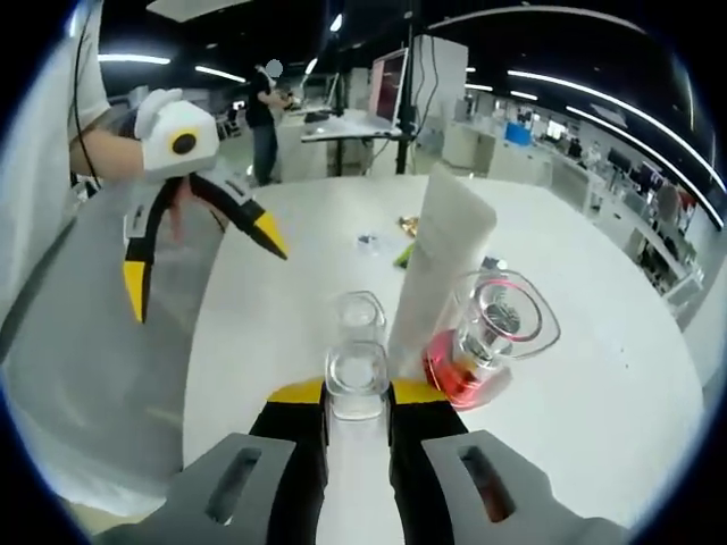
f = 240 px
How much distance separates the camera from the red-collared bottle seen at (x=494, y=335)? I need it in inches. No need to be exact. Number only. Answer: 3
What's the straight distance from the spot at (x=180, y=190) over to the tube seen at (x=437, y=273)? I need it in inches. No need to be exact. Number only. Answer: 10
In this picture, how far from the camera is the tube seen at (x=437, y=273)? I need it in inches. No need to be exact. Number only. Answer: 4
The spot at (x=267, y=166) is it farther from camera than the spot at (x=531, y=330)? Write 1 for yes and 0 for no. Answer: 1
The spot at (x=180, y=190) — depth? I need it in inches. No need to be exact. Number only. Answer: 7
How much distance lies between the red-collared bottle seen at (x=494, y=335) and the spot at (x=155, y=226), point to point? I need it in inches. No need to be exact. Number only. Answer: 10
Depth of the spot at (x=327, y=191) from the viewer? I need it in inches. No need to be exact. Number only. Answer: 22
